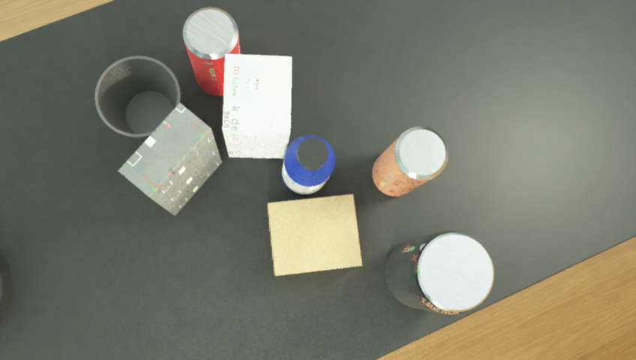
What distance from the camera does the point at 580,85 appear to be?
789 millimetres

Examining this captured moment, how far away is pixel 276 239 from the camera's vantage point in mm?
693

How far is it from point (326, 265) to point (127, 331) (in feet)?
0.749

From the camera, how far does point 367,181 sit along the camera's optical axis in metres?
0.747

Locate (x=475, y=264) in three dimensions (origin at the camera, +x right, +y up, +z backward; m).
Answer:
(0.146, -0.078, -0.595)

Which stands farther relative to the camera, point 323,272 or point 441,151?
point 323,272

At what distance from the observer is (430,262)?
592 mm

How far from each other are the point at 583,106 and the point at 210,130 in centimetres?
47.4

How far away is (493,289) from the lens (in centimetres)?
74.1

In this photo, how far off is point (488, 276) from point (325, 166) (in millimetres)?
187

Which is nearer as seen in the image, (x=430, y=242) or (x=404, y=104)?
(x=430, y=242)

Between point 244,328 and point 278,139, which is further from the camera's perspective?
point 244,328

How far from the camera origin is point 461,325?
1557 mm

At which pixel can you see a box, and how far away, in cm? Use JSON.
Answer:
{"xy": [313, 235], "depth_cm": 69.8}

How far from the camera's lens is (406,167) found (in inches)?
24.23

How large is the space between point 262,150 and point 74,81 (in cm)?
23.6

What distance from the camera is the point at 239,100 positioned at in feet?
1.985

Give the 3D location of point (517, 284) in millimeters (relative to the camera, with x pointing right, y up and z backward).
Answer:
(232, -121, -745)
